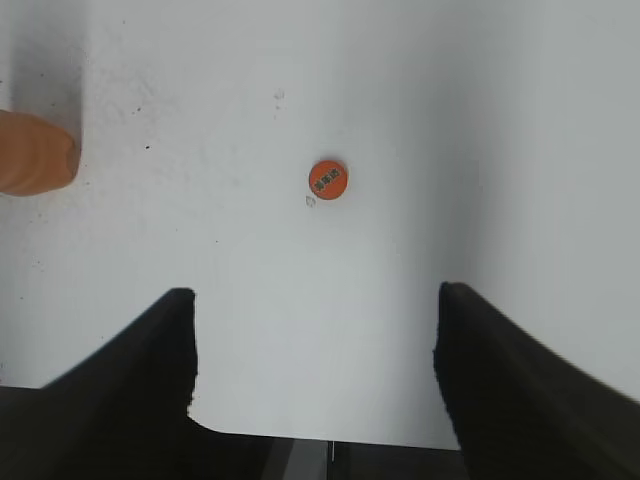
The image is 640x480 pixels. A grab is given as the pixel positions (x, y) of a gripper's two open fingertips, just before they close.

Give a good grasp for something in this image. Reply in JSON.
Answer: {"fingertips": [[314, 210], [341, 148]]}

